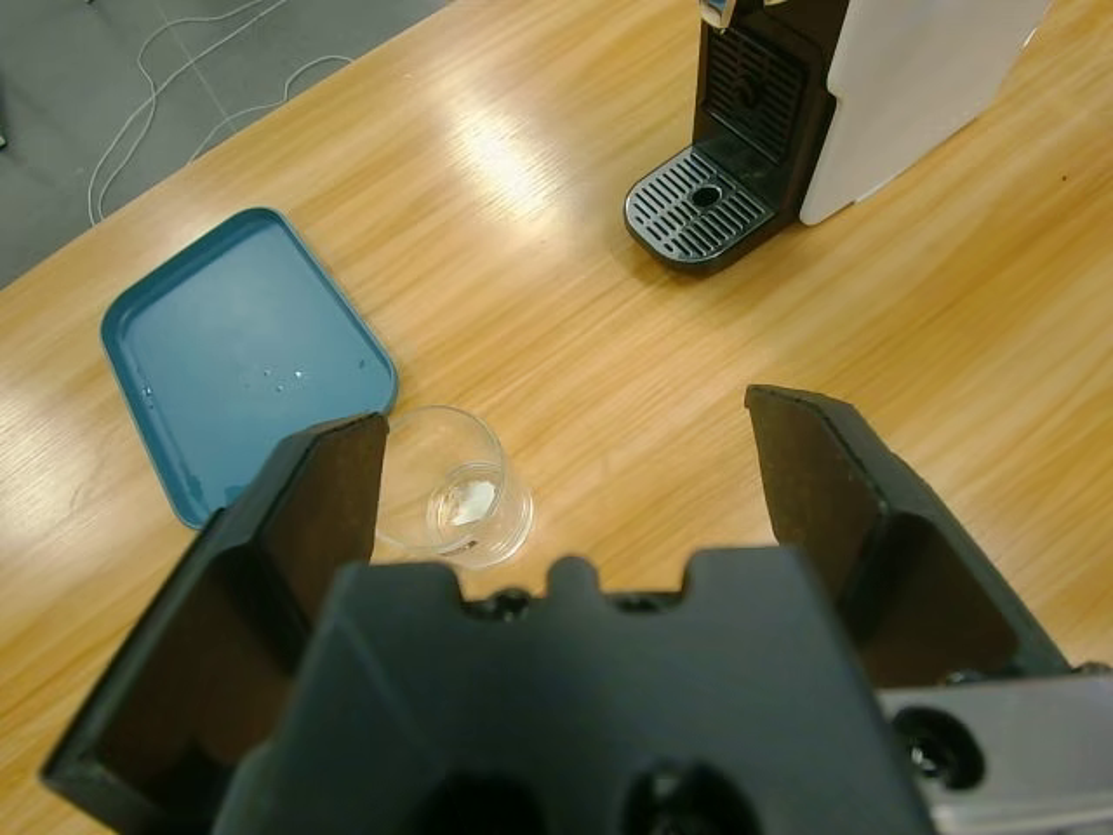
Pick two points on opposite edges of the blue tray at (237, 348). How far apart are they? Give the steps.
Physical size ≈ 17.1 cm
Edge pixels: (135, 421), (341, 294)
Apparent size = sqrt((341 - 135)^2 + (421 - 294)^2) = 242 px
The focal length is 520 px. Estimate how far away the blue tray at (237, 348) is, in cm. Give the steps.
Distance from the camera = focal length * physical size / apparent size = 520 * 17.1 / 242 = 36.7 cm
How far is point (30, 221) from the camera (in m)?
1.651
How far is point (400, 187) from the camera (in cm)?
41.9
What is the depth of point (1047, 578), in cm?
26.4
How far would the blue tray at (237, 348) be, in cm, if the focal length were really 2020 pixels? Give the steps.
Distance from the camera = focal length * physical size / apparent size = 2020 * 17.1 / 242 = 142.7 cm
